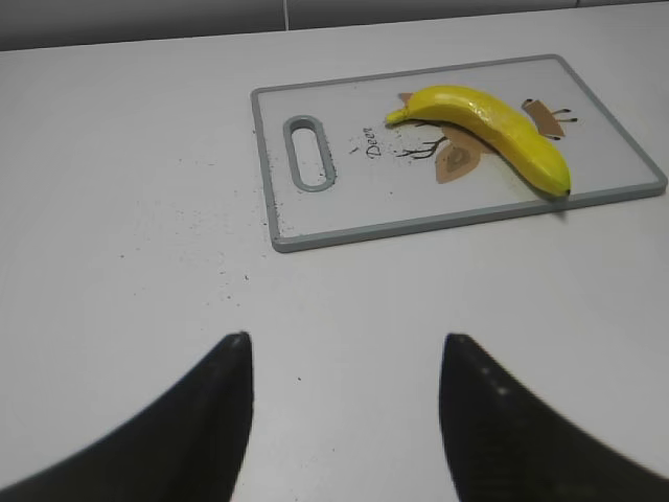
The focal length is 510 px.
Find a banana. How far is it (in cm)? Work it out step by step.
Pixel: (475, 110)
Endpoints: (410, 97), (567, 165)
Size in the image = √((567 − 410)² + (165 − 97)²) = 171 px
Actual size ≈ 16.1 cm
Depth = focal length × actual size / size in the image = 510 × 16.1 / 171 = 48.0 cm
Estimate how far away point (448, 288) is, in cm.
40.1
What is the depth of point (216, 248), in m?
0.426
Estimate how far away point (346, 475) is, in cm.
31.4
